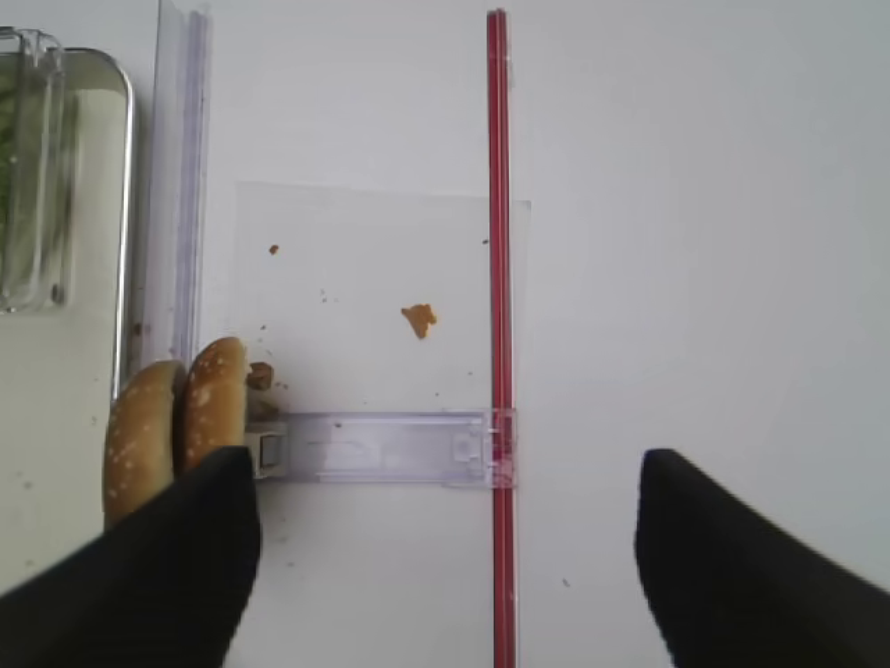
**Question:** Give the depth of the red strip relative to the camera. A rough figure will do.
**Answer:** About 0.36m.

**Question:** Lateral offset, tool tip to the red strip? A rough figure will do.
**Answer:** 0.03m to the right.

